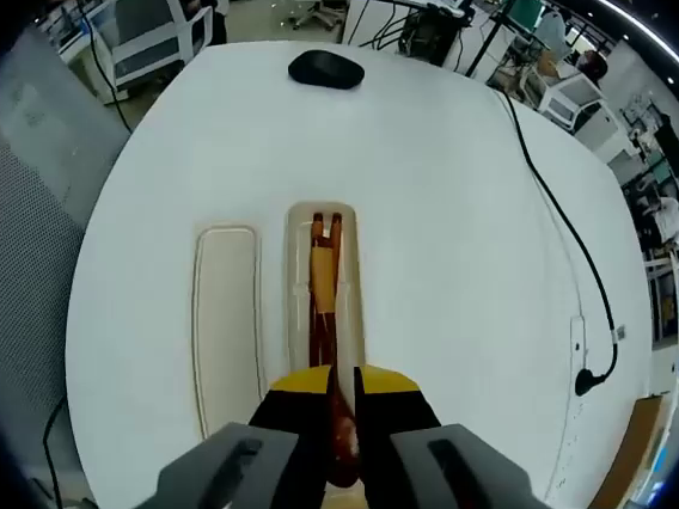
The vector from the open wooden cutlery case @ column 350, row 256 to the spot at pixel column 448, row 233 has a length of 10.2 centimetres.
Looking through the camera, the spot at pixel column 218, row 331 is about 16.3 centimetres away.
How much farther the spot at pixel column 490, row 295 is than the spot at pixel column 203, row 430 from the camera: 6.7 centimetres.
Along the camera's viewing axis, the table @ column 470, row 238 is 21.9 centimetres out.
The distance between the lens and the spot at pixel column 177, row 290 is 16.8 centimetres.
